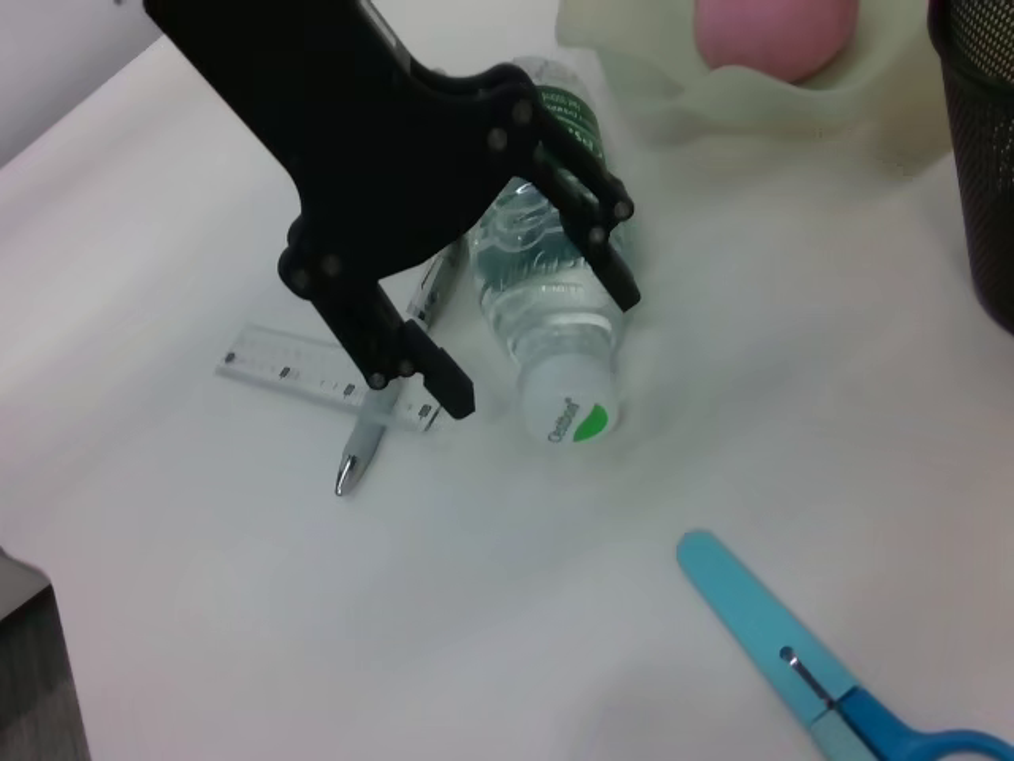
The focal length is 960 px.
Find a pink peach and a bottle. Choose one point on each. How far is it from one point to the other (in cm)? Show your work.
Pink peach: at (777, 35), depth: about 37.3 cm
Bottle: at (547, 341), depth: about 32.9 cm
Difference in the image plane: about 15.0 cm
Depth difference = 37.3 - 32.9 = 4.4 cm
Straight-line distance = sqrt(difference in the image plane^2 + depth difference^2) = sqrt(15.0^2 + 4.4^2) = 15.6 cm
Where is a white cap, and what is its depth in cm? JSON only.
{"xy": [574, 416], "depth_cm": 31.7}
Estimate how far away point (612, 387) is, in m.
0.322
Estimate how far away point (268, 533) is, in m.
0.395
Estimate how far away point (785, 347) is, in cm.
33.5
